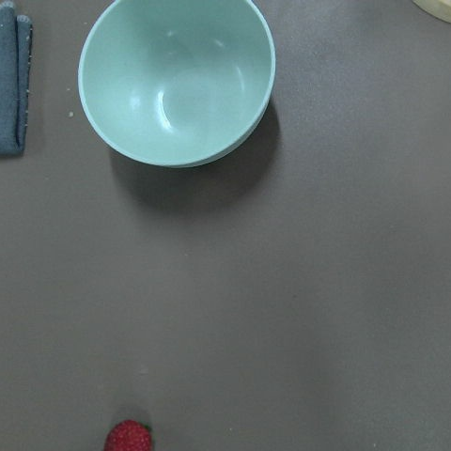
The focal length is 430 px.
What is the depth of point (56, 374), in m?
0.328
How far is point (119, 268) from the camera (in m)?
0.333
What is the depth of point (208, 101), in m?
0.337
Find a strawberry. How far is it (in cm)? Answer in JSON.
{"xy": [130, 436], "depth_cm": 29.4}
